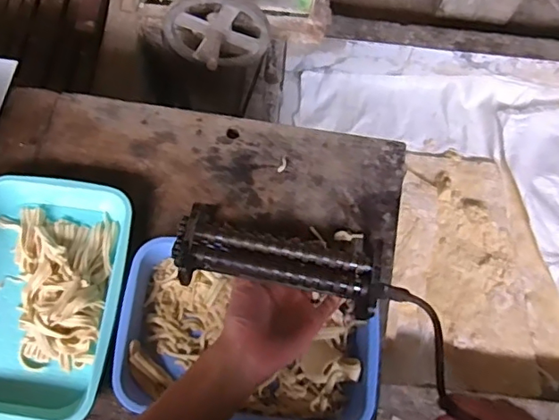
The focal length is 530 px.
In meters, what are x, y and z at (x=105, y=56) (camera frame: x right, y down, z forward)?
(-0.354, -0.307, 1.049)

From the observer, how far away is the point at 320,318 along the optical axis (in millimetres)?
501

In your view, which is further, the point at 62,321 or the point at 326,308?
the point at 62,321

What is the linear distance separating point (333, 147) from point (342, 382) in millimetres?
331

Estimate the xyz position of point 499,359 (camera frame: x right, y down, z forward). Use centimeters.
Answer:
(58.9, 41.0, 147.8)

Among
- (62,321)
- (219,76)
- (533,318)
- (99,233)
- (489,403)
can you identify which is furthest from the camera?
(533,318)

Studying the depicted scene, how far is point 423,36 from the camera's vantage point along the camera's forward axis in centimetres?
166.6

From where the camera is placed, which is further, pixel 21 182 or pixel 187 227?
pixel 21 182

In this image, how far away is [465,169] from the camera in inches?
65.98

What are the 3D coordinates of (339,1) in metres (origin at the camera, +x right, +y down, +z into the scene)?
(0.213, -0.771, 2.023)

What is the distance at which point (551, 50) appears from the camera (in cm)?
165.8

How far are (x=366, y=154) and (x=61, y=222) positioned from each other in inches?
17.44

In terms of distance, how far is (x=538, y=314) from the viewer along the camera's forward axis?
1564mm

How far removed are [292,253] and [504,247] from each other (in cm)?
128.6

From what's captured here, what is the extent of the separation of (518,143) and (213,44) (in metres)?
1.10

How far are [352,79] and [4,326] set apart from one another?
137.7cm

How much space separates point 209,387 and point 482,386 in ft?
4.15

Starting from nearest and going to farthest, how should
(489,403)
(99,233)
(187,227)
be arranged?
1. (489,403)
2. (187,227)
3. (99,233)

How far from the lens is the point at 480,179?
167.1cm

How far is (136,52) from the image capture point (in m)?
1.06

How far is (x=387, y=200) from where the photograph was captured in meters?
0.76

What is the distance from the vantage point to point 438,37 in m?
1.66
